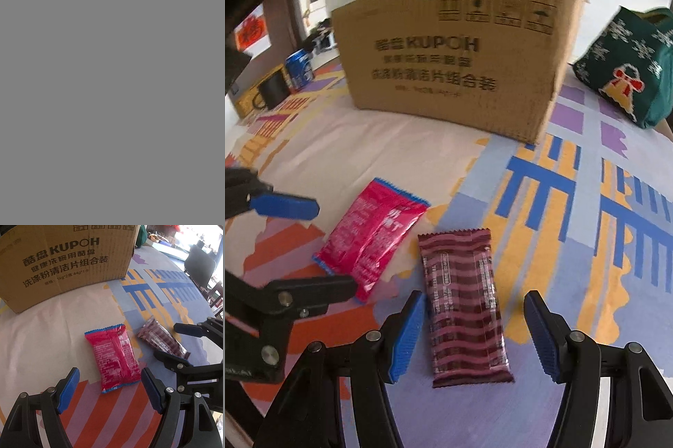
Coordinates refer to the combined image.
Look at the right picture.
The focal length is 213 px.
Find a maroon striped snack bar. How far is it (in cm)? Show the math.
Position in the image: (465, 310)
Edges: (427, 311), (498, 304)
Apparent size = √((498 - 427)² + (311 - 304)²) = 71 px
True size ≈ 4.0 cm
Depth = focal length × true size / apparent size = 213 × 4.0 / 71 = 12.0 cm
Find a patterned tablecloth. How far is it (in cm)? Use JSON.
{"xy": [592, 262], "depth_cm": 13.6}
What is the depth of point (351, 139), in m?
0.18
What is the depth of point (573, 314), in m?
0.12
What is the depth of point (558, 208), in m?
0.15
